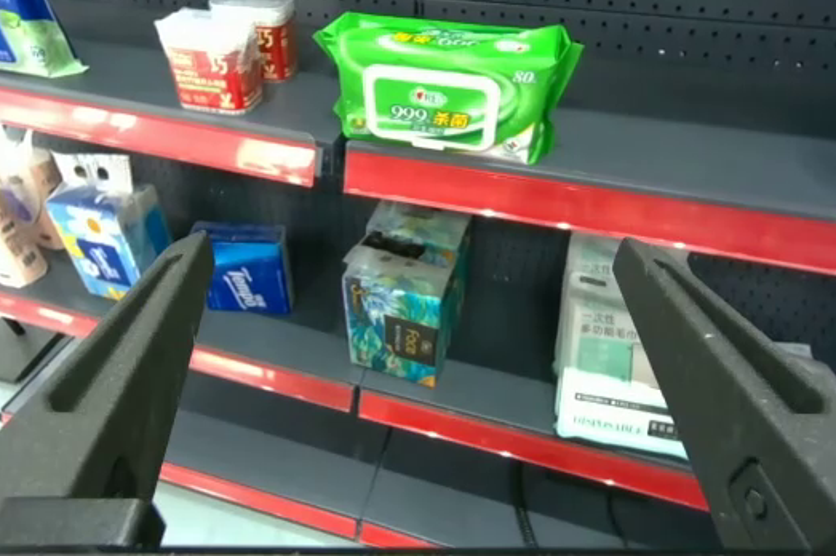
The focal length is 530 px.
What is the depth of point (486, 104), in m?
0.42
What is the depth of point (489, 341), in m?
0.81
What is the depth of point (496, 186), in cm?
46.3
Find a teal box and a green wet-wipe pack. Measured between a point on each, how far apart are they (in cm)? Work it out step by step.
Teal box: pixel (111, 226), depth ~ 72.5 cm
Green wet-wipe pack: pixel (451, 85), depth ~ 41.9 cm
Gap in the image plane ~ 43.4 cm
Depth gap = 72.5 - 41.9 = 30.6 cm
Total distance = sqrt(gap in the image plane**2 + depth gap**2) = sqrt(43.4**2 + 30.6**2) = 53.1 cm
